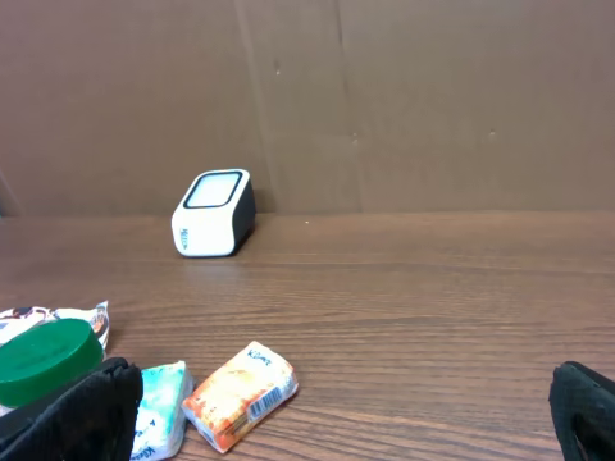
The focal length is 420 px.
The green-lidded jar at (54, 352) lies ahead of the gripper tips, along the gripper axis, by 6in.
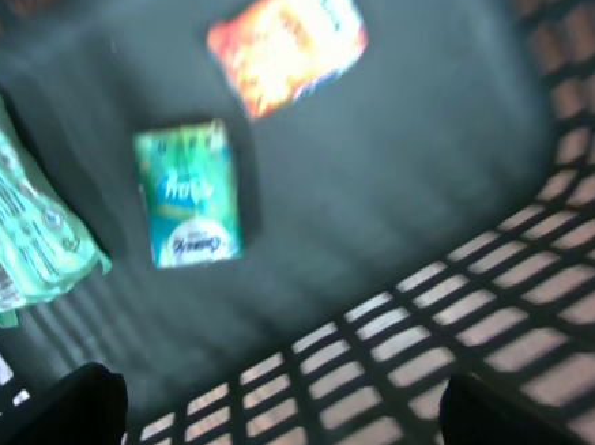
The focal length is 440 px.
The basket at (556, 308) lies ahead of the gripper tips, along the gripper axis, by 3in.
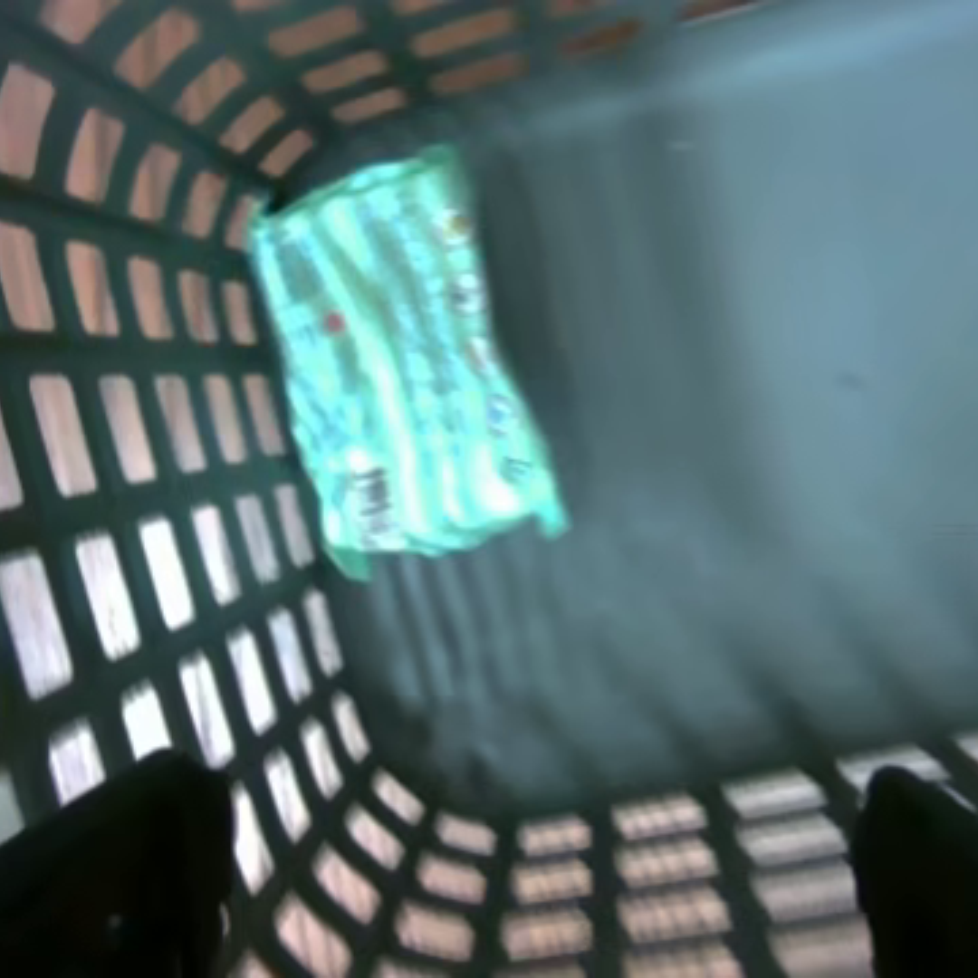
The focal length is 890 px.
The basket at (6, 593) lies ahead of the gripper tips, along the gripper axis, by 3in.
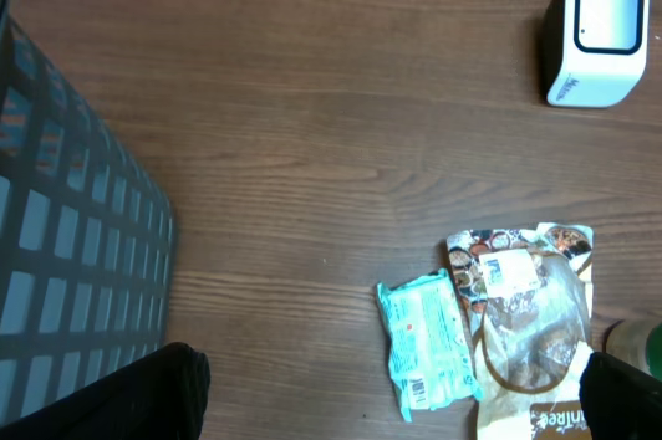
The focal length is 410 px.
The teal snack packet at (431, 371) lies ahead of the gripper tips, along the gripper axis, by 8in.
